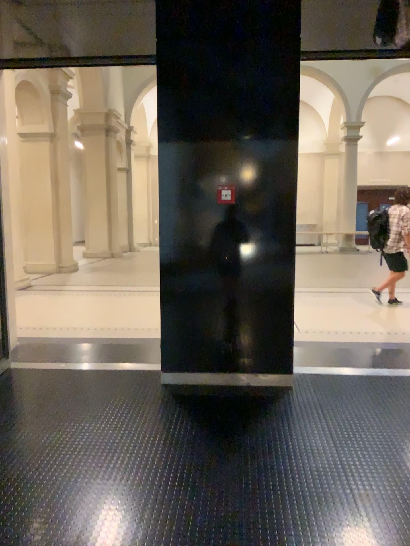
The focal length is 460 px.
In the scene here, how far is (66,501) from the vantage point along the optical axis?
2.21m

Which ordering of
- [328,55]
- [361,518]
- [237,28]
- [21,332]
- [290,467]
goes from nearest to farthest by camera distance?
[361,518]
[290,467]
[237,28]
[328,55]
[21,332]

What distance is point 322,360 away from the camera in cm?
413

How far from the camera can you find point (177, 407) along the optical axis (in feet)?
10.5

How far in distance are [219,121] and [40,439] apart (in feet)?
7.99

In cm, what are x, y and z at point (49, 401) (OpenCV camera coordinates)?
(-112, 93, 327)

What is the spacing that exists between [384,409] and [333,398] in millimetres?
349

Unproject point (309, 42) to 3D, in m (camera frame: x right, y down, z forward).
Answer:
(0.82, -1.80, 3.59)

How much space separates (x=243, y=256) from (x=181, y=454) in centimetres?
147

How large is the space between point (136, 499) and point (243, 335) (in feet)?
5.02

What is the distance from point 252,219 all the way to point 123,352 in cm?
204

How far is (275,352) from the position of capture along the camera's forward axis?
11.4 ft

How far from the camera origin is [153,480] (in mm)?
2373

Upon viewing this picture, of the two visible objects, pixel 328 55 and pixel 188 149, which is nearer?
pixel 188 149

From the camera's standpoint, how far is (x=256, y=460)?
100 inches

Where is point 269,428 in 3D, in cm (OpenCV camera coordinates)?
(40, 100, 291)

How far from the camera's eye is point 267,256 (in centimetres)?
339

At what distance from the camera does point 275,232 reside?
3373 millimetres

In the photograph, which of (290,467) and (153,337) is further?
(153,337)

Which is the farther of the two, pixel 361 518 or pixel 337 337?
pixel 337 337

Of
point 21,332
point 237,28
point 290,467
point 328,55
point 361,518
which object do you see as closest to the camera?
point 361,518

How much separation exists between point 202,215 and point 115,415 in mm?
1540

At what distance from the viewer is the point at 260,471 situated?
2.45 metres
